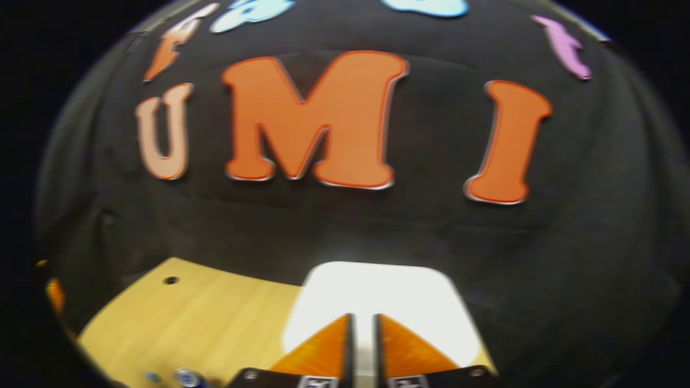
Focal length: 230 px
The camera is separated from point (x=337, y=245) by 49.4 centimeters.
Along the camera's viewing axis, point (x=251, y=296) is 52.3 centimeters out.
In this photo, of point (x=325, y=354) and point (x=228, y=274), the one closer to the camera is point (x=325, y=354).
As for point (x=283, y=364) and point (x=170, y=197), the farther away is point (x=170, y=197).
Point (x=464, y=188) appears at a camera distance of 40.5 centimeters.
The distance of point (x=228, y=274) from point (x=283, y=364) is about 67.4 centimeters.
